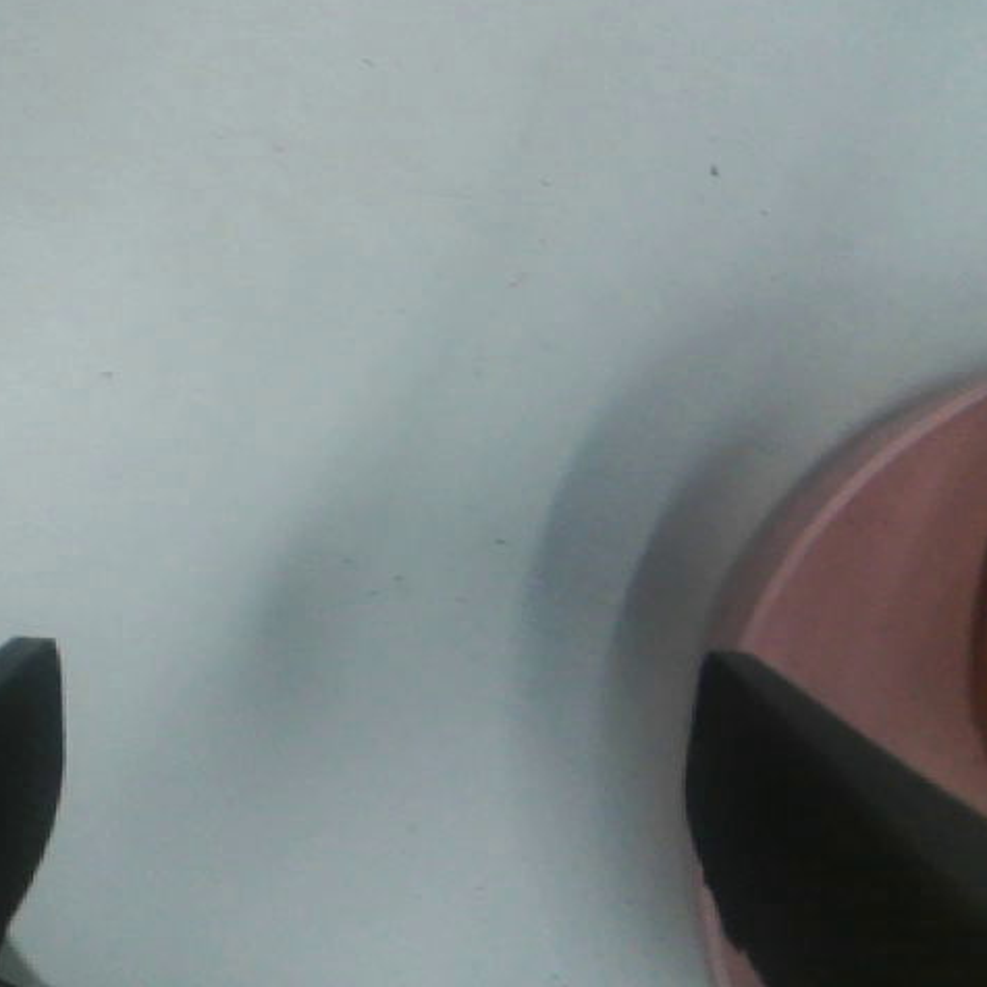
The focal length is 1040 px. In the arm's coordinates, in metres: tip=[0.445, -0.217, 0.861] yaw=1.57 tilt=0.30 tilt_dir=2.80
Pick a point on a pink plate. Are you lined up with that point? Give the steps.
Pink plate: at (886, 616)
Where the gripper would land: (324, 550)
Gap right in the picture ~ 0.127 m
Gap up in the picture ~ -0.014 m
Picture right, in the arm's axes = (cos(yaw), sin(yaw)) = (cos(1.57), sin(1.57)) = (0.001, 1.000)
Picture up, in the arm's axes = (-sin(yaw), cos(yaw)) = (-1.000, 0.001)
Move = gap right * picture right + gap up * picture up = 0.127 * (0.001, 1.000) + (-0.014) * (-1.000, 0.001) = (0.014, 0.127) m
Target = tip + move = (0.445, -0.217) + (0.014, 0.127) = (0.459, -0.090) m
Distance to move = sqrt(0.014**2 + 0.127**2) = 0.128 m
Lined up (within 0.02 m)? 0.128 >= 0.02, so no
